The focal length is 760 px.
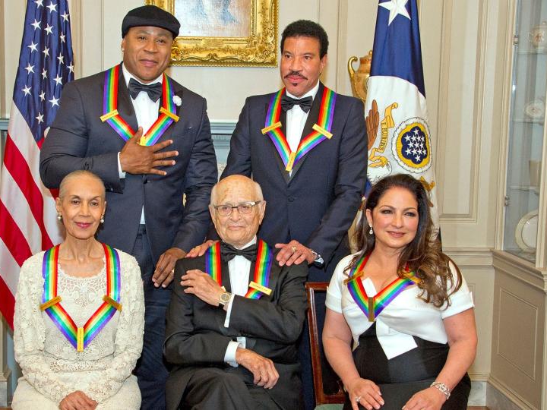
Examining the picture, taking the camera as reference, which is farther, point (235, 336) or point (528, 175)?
point (528, 175)

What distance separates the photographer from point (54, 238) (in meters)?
4.06

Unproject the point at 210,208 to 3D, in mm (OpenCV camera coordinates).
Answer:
(-237, 13, 2873)

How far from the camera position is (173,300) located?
9.18ft

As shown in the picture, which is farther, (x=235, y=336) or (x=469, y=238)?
(x=469, y=238)

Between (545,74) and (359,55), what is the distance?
3.50ft

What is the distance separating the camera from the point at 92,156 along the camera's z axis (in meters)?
3.04

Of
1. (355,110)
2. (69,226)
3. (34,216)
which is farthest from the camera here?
(34,216)

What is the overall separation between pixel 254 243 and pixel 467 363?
33.9 inches

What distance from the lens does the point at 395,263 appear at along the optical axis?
2.71 m

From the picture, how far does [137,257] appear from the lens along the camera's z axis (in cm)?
307

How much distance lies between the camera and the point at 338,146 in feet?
10.4

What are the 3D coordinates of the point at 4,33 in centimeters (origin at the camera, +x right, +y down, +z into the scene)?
(-153, -98, 428)

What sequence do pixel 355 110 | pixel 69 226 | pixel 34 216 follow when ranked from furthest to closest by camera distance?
1. pixel 34 216
2. pixel 355 110
3. pixel 69 226

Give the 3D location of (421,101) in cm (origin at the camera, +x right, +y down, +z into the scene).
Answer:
(78, -55, 408)

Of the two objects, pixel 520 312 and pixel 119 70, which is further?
pixel 520 312

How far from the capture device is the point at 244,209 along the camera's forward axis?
2775 millimetres

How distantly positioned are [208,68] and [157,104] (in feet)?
4.75

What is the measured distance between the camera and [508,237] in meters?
4.41

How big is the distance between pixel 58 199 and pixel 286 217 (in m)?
0.94

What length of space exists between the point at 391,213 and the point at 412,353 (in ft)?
1.57

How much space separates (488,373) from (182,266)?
2537mm

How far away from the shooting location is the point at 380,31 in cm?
406
